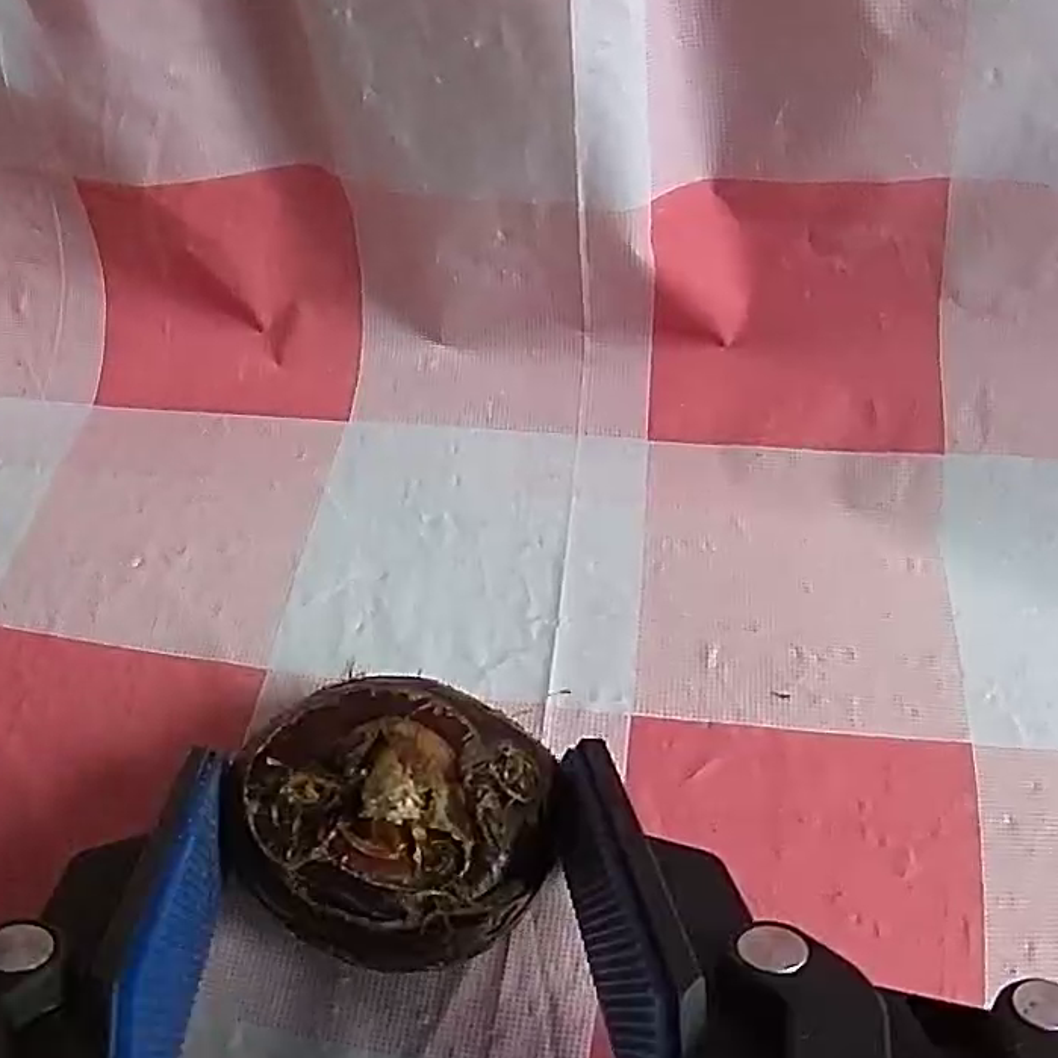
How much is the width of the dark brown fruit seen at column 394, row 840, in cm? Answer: 3.7 cm
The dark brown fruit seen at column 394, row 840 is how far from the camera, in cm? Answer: 10.1 cm
